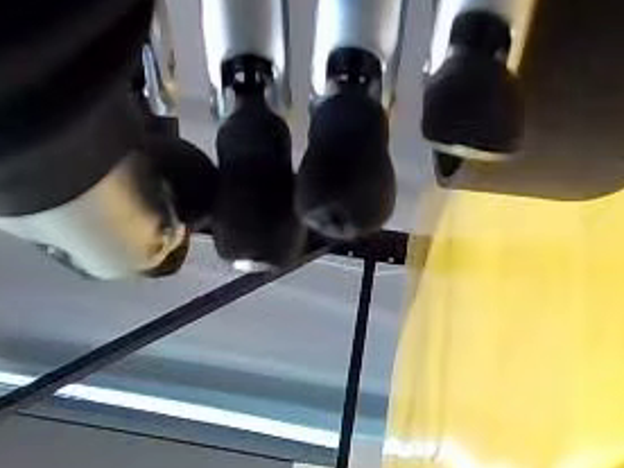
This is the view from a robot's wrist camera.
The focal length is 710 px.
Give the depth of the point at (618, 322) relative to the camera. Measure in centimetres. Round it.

17 centimeters.

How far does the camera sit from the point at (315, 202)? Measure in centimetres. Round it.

12 centimeters.

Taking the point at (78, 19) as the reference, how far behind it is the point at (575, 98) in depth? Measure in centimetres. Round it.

9 centimeters.

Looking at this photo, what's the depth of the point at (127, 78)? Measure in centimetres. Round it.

7 centimeters.

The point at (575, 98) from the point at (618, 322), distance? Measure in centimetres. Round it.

6 centimeters.

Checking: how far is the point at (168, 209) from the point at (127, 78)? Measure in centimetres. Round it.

4 centimeters.

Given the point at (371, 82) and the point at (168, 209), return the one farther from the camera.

The point at (371, 82).

